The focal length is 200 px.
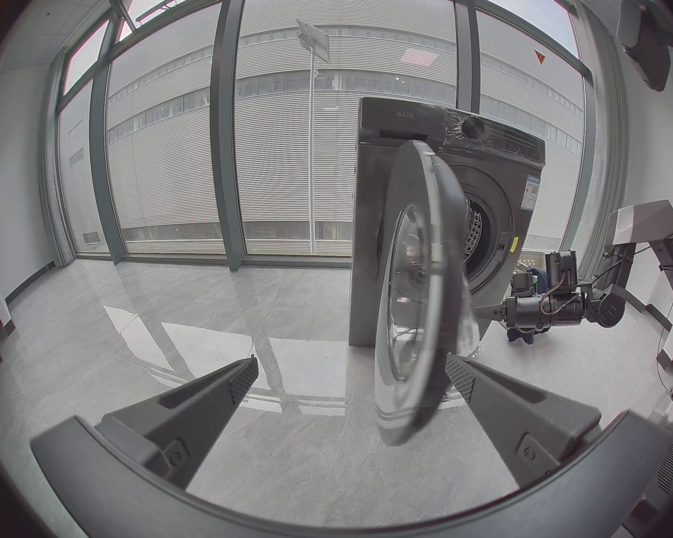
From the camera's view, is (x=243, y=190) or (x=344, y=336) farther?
(x=243, y=190)

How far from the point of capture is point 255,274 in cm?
130.5

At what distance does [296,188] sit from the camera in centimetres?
120.8

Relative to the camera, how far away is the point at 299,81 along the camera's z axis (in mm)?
884

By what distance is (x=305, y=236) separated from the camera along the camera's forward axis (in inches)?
53.48

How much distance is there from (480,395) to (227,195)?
1.392 meters

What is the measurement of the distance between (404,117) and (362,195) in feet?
0.729

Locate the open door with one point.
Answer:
(413, 295)

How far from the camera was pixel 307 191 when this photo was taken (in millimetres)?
1213

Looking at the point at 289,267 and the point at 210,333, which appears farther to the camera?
the point at 289,267

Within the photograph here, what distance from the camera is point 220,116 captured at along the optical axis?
34.45 inches

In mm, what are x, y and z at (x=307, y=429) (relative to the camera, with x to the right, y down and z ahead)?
(-89, 473, 500)

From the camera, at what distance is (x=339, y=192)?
120.4cm

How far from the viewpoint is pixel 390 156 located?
438mm

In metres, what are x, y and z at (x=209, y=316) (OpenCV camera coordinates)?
(-0.645, 0.245, 0.920)

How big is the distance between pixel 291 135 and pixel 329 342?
115.5 centimetres

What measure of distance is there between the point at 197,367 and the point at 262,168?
1.139 metres

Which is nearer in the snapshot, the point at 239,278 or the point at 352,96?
the point at 352,96
